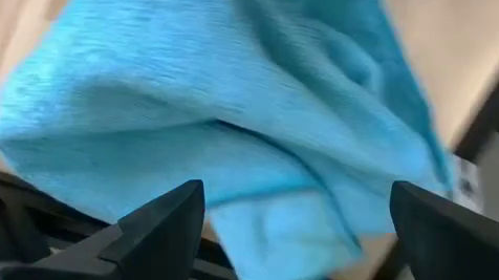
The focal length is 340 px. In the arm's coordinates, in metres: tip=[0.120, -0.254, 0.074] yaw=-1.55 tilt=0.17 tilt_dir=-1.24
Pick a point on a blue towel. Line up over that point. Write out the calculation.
Blue towel: pixel (216, 78)
Going straight down, the gripper lands at: (275, 150)
Gap right in the image ≈ -0.025 m
Gap up in the image ≈ 0.036 m
Image right, in the arm's axes = (cos(yaw), sin(yaw)) = (cos(-1.55), sin(-1.55)) = (0.021, -1.000)
Image up, in the arm's axes = (-sin(yaw), cos(yaw)) = (1.000, 0.021)
Move = gap right × image right + gap up × image up = -0.025 × (0.021, -1.000) + 0.036 × (1.000, 0.021) = (0.035, 0.026) m
Goal = tip + move = (0.120, -0.254) + (0.035, 0.026) = (0.155, -0.228) m
Distance to move = √(0.035² + 0.026²) = 0.044 m
Lined up before the move (within 0.02 m)? 0.044 ≥ 0.02, so no
